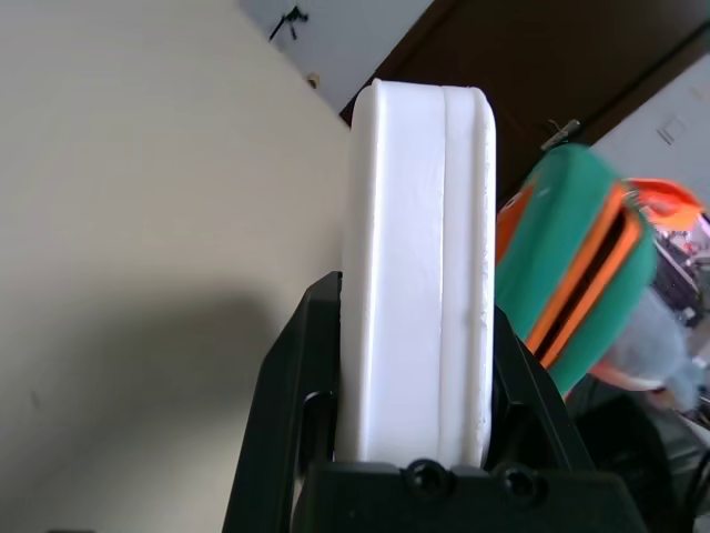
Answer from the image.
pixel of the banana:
Not in the image
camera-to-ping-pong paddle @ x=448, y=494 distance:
Not in frame
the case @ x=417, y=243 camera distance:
0.081 metres
